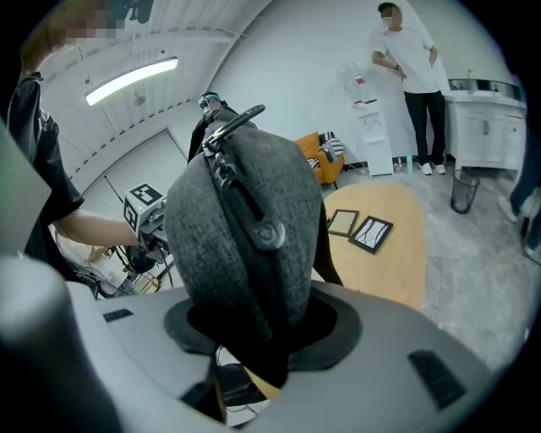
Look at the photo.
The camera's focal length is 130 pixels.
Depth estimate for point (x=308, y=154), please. 1.66 m.
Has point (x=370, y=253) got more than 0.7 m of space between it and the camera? No.
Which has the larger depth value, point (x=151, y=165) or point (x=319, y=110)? Point (x=151, y=165).
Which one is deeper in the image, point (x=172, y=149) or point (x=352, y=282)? Point (x=172, y=149).
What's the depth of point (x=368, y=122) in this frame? 0.89 m.
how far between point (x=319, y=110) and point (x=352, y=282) 1.90 m.
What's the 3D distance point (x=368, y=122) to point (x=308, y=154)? 0.88 m.
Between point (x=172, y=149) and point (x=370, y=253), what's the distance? 3.37 m.
